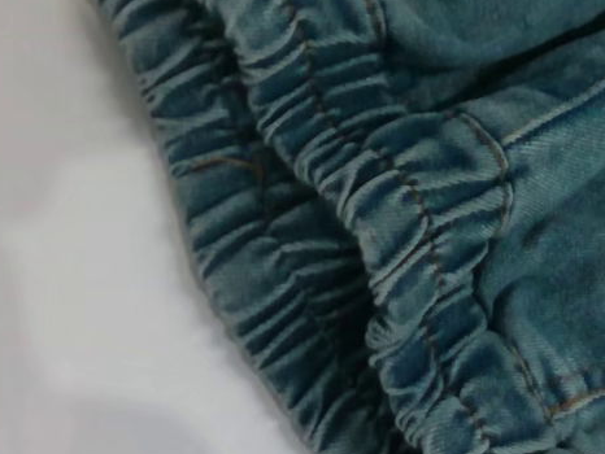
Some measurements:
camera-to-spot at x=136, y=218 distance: 17.9 centimetres.
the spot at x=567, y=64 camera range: 21.7 centimetres.
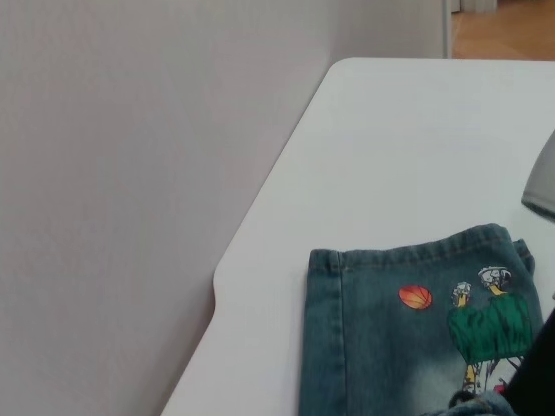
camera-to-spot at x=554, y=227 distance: 54.9 centimetres.
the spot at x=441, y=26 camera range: 142.3 centimetres.
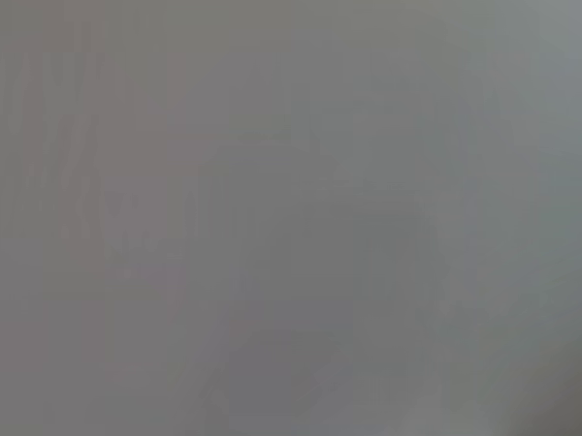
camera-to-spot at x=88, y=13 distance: 31.2 centimetres.
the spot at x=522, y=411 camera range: 80.7 centimetres.
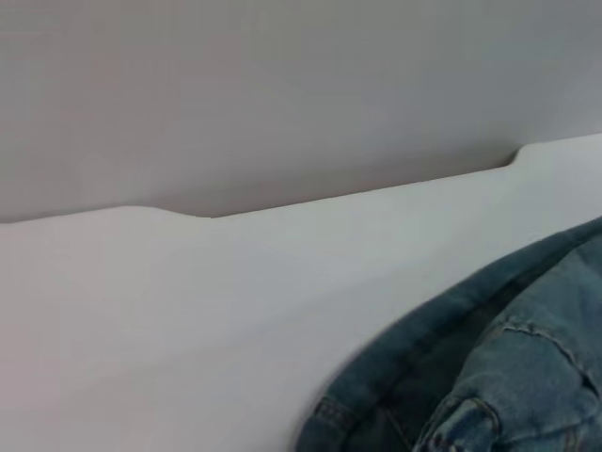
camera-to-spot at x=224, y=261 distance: 37.3 centimetres.
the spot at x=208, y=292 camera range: 35.1 centimetres.
